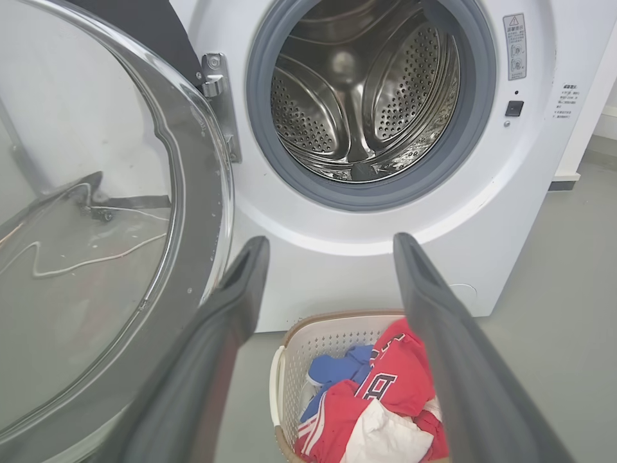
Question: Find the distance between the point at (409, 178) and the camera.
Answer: 50.3 cm.

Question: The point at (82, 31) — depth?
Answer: 22.1 cm.

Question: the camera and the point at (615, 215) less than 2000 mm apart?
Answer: Yes.

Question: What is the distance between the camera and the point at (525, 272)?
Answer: 80.8 cm.

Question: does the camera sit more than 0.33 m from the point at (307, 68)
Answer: Yes.

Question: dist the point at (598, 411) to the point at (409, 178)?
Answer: 56.2 cm.

